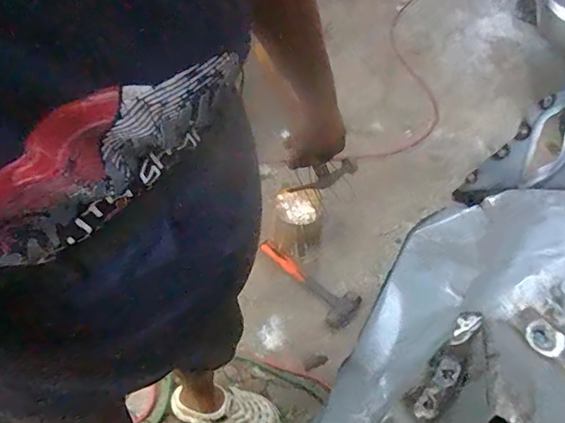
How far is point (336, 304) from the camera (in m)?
1.458
